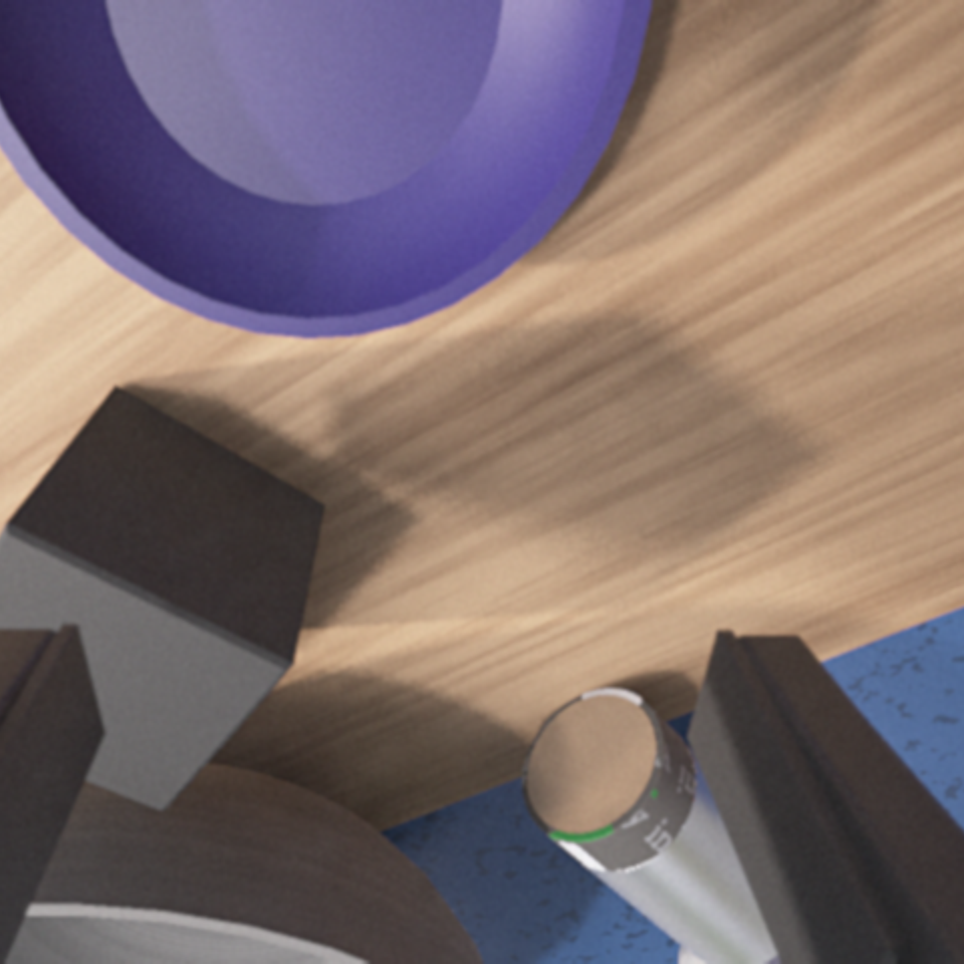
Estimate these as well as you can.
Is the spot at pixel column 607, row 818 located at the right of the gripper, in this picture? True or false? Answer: True
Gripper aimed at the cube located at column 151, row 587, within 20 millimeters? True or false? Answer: False
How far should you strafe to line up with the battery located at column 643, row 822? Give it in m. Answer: Right 0.044 meters
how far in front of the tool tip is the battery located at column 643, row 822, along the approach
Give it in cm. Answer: 3.2 centimeters
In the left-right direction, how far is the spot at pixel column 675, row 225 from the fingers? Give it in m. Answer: Right 0.041 meters
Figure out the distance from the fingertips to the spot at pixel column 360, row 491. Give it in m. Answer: 0.063 meters
